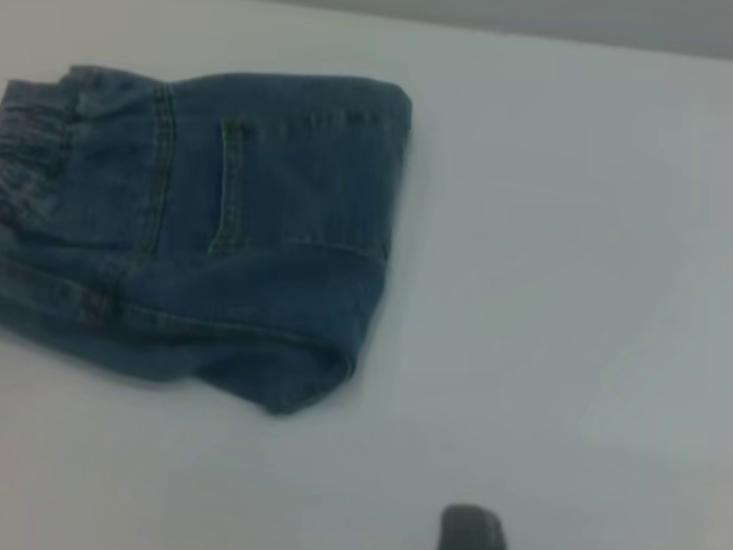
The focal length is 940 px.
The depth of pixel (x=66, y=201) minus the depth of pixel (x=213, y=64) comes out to -15 cm.
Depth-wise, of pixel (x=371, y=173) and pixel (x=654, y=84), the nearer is pixel (x=371, y=173).
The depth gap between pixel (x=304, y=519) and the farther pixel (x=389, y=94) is 18 cm.
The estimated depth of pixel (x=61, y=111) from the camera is 62 cm.
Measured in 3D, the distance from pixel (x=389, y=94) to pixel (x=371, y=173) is 7 cm.
